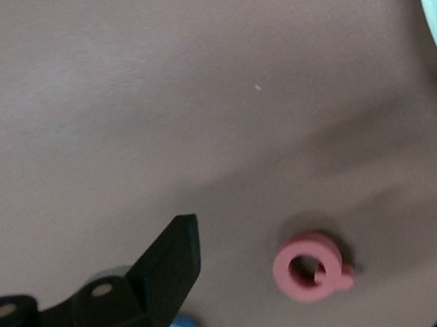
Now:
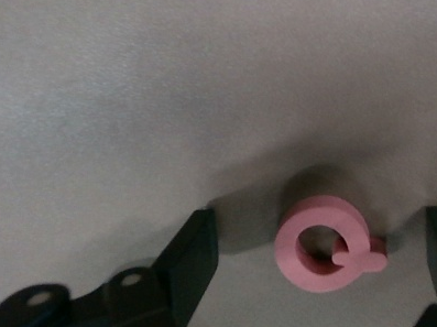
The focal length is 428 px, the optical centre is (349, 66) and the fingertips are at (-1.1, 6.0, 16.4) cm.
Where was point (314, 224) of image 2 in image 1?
[303, 252]
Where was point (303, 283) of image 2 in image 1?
[292, 293]
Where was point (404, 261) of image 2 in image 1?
[366, 282]
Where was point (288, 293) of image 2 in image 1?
[280, 300]
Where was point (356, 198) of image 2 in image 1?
[334, 236]
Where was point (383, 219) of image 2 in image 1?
[352, 252]
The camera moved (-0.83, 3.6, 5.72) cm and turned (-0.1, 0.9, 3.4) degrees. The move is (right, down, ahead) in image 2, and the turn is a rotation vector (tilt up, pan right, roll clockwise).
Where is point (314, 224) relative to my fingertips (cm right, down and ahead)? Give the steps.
In image 1: (303, 252)
Lens distortion: small
Corrected for the turn = (303, 252) rotated by (0.1, -0.9, -3.4) degrees = (307, 254)
Shift in y = 254 - 224 = 30 px
Pixels from centre = 254 - 66 = 188 px
Depth = (focal length × move down - pixels from centre × move ahead) / shift = (428 × 3.6 - 188 × 5.72) / 30 = (1540.8 - 1075.36) / 30 = 465.44 / 30 = 15.5 cm
Right of the camera = (x - centre x) × depth / focal length = (314 - 349) × 15.5 / 428 = -1.3 cm
Down from the camera = (y - centre y) × depth / focal length = (224 - 66) × 15.5 / 428 = 5.7 cm
From the fingertips = (right, down, depth) - fingertips = (-1.3, 5.7, 15.5) - (-1.1, 6.0, 16.4) = (-0.2, -0.3, -0.9) cm
Between the fingers? yes
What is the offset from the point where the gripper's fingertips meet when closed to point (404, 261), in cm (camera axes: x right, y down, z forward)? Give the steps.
In image 1: (366, 282)
Lens distortion: small
Corrected for the turn = (366, 282) rotated by (0.1, -0.9, -3.4) degrees = (372, 280)
Shift in x = 372 - 404 = -32 px
Pixels from centre = 372 - 349 = 23 px
Depth = (focal length × move right - pixels from centre × move ahead) / shift = (428 × (-0.83) - 23 × 5.72) / (-32) = (-355.24 - 131.56) / (-32) = -486.8 / (-32) = 15.2 cm
Right of the camera = (x - centre x) × depth / focal length = (404 - 349) × 15.2 / 428 = 2.0 cm
Down from the camera = (y - centre y) × depth / focal length = (261 - 66) × 15.2 / 428 = 6.9 cm
From the fingertips = (right, down, depth) - fingertips = (2.0, 6.9, 15.2) - (-1.1, 6.0, 16.4) = (3.1, 0.9, -1.2) cm
Between the fingers? maybe
